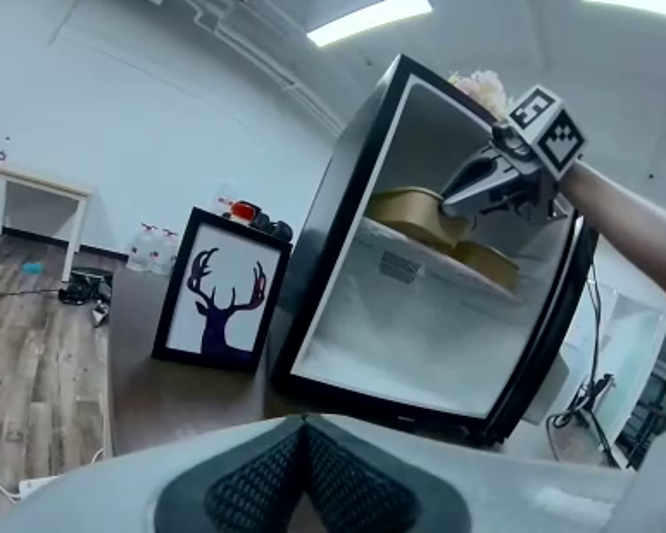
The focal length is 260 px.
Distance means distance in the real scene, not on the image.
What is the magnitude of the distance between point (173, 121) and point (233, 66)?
3.599ft

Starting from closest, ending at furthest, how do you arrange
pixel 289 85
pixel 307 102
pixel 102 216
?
pixel 102 216 < pixel 289 85 < pixel 307 102

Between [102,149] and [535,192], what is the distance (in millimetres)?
3441

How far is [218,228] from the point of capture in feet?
1.07

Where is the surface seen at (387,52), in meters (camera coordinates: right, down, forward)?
(0.786, -2.907, 3.035)

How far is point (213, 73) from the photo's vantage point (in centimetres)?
266.2

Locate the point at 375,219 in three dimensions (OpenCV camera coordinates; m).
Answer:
(0.064, -0.071, 0.396)

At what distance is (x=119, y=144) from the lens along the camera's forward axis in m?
2.19

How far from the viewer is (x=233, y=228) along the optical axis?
1.115 feet

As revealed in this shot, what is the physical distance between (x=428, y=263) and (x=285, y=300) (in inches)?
10.93

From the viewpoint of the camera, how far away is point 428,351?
1.905ft

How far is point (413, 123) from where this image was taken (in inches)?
15.26

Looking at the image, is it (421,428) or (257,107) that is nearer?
(421,428)

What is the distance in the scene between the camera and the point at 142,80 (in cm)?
214.5

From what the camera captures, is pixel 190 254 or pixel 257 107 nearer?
pixel 190 254

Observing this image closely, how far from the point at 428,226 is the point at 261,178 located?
3.51m

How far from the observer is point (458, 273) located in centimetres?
43.4

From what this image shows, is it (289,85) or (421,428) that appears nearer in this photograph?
(421,428)

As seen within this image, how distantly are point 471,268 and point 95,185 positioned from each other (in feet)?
11.08

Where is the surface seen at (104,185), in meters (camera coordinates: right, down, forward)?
(-2.460, -0.946, 2.197)

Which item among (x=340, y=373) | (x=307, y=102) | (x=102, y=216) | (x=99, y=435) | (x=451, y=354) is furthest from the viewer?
(x=307, y=102)

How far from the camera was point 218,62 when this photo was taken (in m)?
2.66

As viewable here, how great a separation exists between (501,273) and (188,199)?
3363mm
